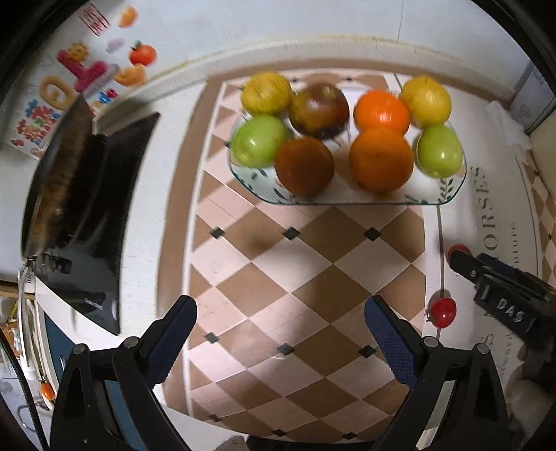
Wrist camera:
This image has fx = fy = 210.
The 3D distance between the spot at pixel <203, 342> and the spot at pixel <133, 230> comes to 19.0 centimeters.
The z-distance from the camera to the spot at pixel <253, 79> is 18.1 centimeters.
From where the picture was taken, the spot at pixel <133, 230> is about 26.2 centimeters away.
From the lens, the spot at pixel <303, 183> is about 17.3 centimeters away.
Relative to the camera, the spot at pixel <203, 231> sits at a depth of 23.6 centimeters.
